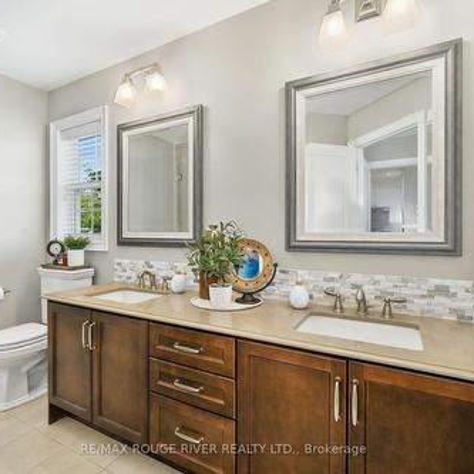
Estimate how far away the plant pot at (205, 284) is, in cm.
181.1
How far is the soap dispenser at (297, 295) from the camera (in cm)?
167.5
